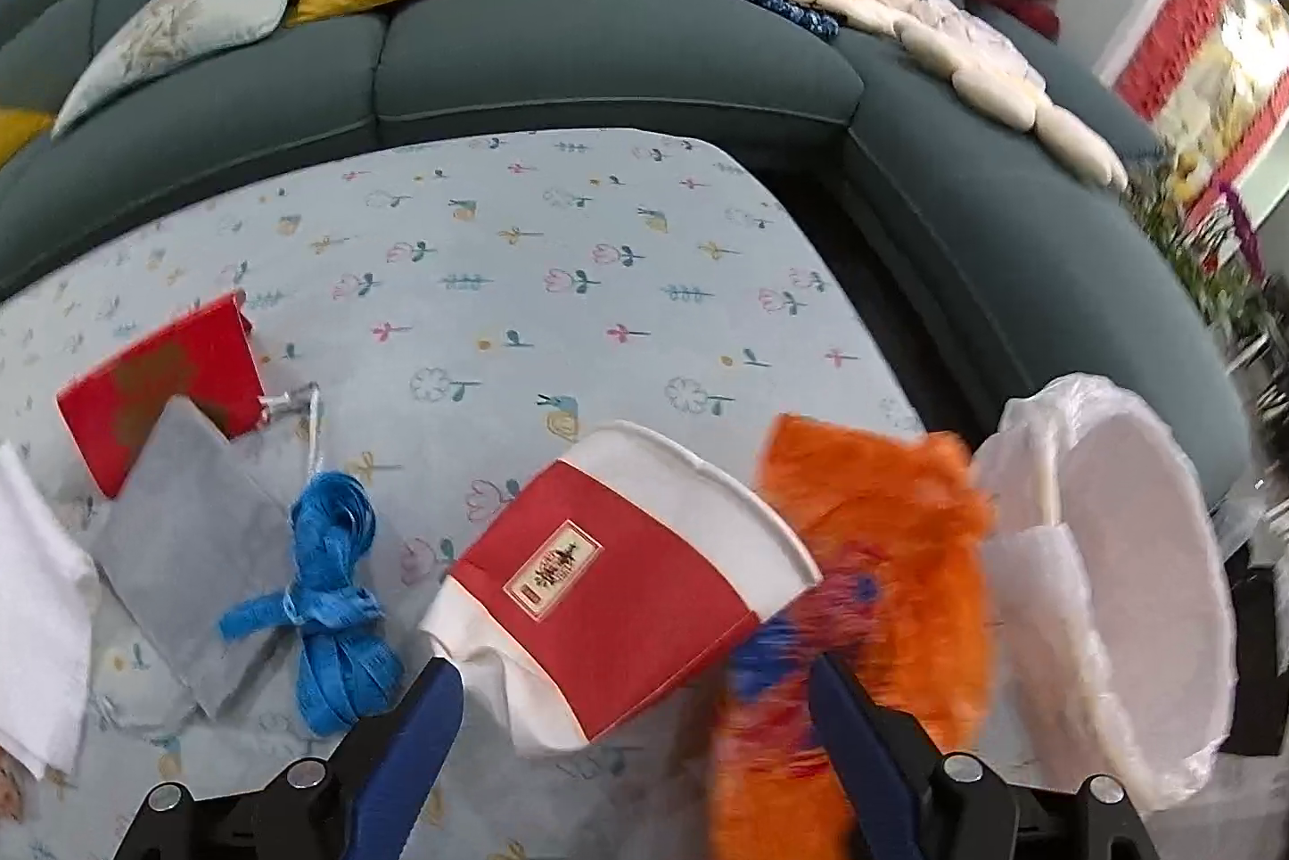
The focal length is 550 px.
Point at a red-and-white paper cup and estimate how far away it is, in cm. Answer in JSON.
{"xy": [621, 592], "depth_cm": 13.1}
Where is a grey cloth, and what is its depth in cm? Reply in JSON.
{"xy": [184, 548], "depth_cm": 14.7}
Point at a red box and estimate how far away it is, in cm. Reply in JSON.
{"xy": [167, 387], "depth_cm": 14.3}
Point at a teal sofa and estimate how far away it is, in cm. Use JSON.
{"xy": [612, 57], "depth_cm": 51.0}
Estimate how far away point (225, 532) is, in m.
0.152
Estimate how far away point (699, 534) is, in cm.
13.2
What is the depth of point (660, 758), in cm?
15.4
